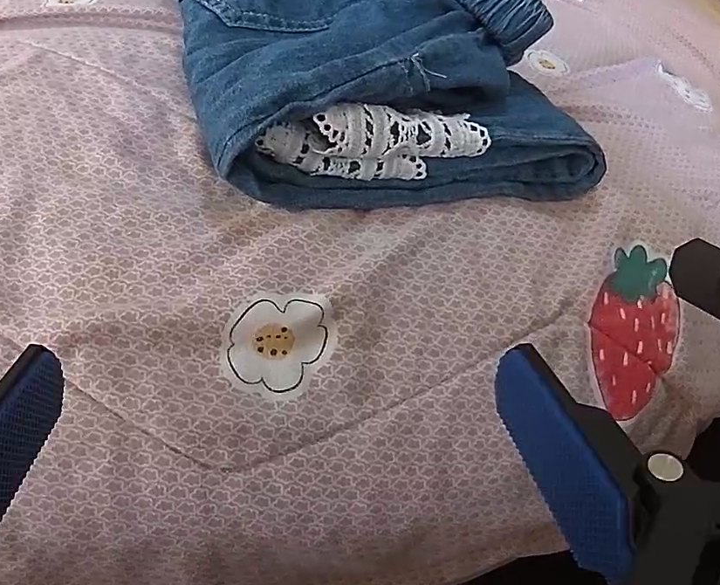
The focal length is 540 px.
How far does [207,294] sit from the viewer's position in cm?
16.1

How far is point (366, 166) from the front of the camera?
192 mm

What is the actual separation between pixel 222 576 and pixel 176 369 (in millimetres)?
69

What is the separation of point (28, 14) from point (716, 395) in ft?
1.352

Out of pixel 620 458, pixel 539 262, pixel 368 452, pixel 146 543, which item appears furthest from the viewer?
pixel 539 262

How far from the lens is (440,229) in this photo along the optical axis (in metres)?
0.199

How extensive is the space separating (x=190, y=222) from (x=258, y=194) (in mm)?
25

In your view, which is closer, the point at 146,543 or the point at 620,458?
the point at 620,458

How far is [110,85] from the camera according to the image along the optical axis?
0.200m

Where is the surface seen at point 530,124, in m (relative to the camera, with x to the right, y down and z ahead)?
(0.074, -0.068, 0.211)

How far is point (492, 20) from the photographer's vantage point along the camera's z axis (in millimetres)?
227

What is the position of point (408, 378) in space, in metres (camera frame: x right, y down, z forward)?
(0.016, 0.028, 0.173)

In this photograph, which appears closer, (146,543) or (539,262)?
(146,543)

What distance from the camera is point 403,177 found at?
20.1 cm

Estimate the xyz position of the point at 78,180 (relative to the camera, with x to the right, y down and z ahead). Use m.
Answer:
(-0.099, -0.038, 0.168)

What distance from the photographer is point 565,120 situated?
0.741 ft

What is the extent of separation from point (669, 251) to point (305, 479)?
0.640 ft

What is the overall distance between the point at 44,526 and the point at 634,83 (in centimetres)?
41.8

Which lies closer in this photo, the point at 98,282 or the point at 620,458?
the point at 620,458

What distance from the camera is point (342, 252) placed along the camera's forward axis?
182 millimetres

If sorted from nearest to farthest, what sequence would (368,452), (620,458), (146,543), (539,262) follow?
(620,458) < (146,543) < (368,452) < (539,262)

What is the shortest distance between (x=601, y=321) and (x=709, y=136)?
222 mm

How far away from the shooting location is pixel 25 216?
15.4cm
